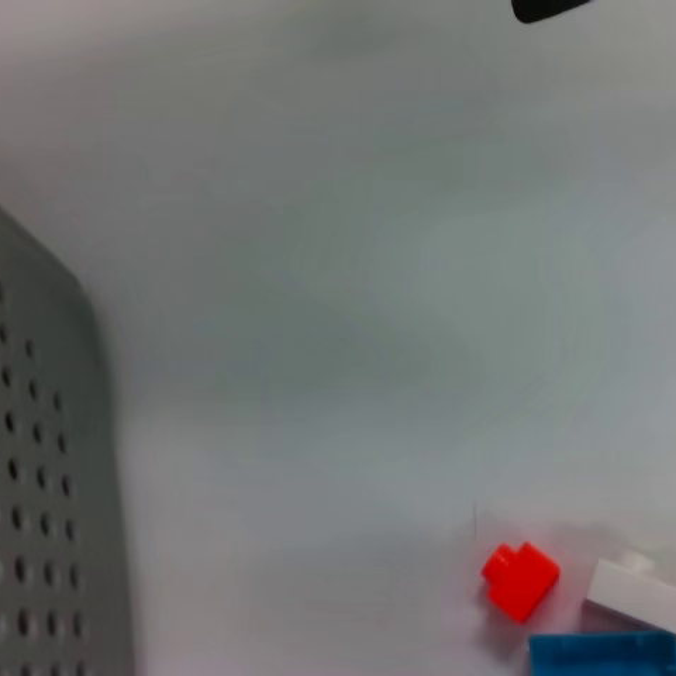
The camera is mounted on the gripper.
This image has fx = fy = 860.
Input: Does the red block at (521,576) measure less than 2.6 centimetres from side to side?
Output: Yes.
